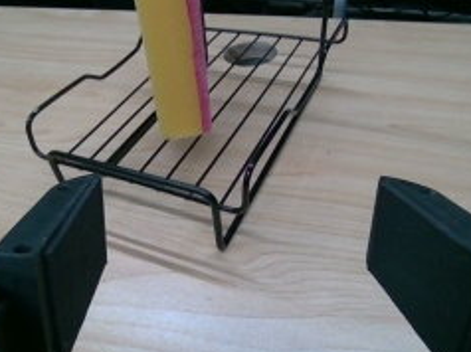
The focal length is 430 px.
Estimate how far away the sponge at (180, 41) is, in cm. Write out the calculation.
Physical span ≈ 2.9 cm
Edges: (146, 46), (202, 39)
Span in pixels = √((202 − 146)² + (46 − 39)²) = 56 px
Distance = focal length × physical span ÷ span in pixels = 430 × 2.9 ÷ 56 = 22.3 cm
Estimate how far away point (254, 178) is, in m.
0.276
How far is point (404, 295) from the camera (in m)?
0.086
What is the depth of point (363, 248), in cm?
22.7
